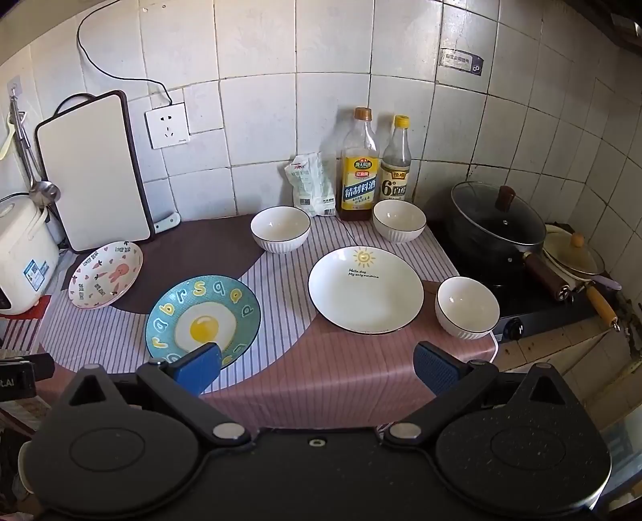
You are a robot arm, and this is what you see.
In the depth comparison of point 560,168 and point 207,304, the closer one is point 207,304.
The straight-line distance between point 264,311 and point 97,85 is 0.607 meters.
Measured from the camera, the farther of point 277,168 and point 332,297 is point 277,168.
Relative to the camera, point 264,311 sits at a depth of 0.493 meters.
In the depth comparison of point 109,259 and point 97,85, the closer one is point 97,85.
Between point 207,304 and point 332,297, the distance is 0.218 meters.
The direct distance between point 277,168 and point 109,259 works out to 0.453 meters.
